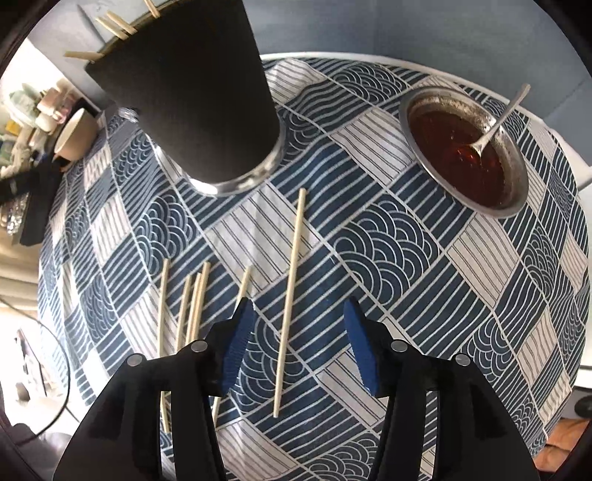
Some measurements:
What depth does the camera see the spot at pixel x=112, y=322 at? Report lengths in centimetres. Roughly 18.9 cm.
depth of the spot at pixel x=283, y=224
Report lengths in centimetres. Roughly 18.7 cm.
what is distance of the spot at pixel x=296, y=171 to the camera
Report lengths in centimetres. Roughly 19.6 cm.
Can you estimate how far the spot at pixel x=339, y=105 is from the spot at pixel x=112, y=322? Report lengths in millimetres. Roughly 354 mm.
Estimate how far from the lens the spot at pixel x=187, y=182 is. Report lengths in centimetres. Roughly 21.1 cm.
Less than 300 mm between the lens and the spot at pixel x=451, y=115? Yes.
